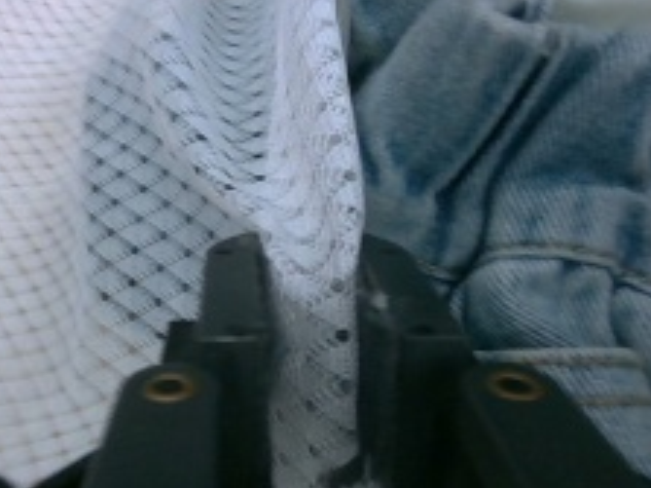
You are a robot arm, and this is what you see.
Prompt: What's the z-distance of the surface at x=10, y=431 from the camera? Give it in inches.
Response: 5.6 in.

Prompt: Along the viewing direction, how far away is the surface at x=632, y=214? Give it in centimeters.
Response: 12.4 cm.

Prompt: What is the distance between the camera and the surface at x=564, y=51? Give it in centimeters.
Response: 12.6 cm.

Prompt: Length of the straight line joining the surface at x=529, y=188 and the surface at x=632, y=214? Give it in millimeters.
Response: 18 mm.

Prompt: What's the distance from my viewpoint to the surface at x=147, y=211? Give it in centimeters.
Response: 12.5 cm.

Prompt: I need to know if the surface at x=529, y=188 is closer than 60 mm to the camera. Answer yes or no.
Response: No.

